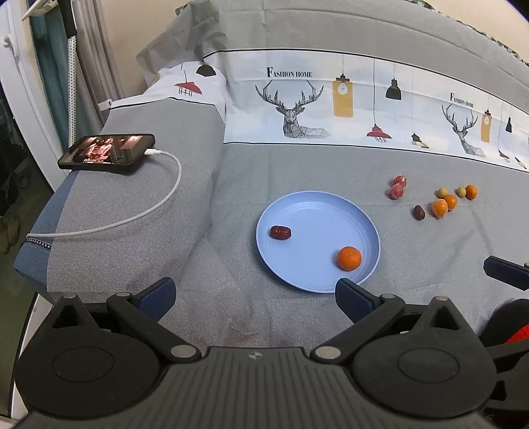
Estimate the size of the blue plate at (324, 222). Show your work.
Actual size ≈ 19.4 cm
Edge pixels: (259, 218), (376, 265)
Size in the image = √((376 - 259)² + (265 - 218)²) = 126 px
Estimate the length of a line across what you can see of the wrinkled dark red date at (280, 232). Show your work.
Actual size ≈ 3.3 cm
Edge pixels: (269, 231), (291, 233)
Size in the image = √((291 - 269)² + (233 - 231)²) = 22 px
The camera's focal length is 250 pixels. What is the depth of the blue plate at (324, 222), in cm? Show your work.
Depth = focal length × actual size / size in the image = 250 × 19.4 / 126 = 38.5 cm
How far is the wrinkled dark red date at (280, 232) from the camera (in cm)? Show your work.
Depth = focal length × actual size / size in the image = 250 × 3.3 / 22 = 37.5 cm
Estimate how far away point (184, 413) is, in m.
0.04
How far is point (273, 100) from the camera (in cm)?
62.1
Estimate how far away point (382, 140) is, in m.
0.58
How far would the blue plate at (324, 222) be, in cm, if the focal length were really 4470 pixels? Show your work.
Depth = focal length × actual size / size in the image = 4470 × 19.4 / 126 = 688.2 cm
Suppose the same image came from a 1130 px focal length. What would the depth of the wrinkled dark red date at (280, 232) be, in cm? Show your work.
Depth = focal length × actual size / size in the image = 1130 × 3.3 / 22 = 169.5 cm
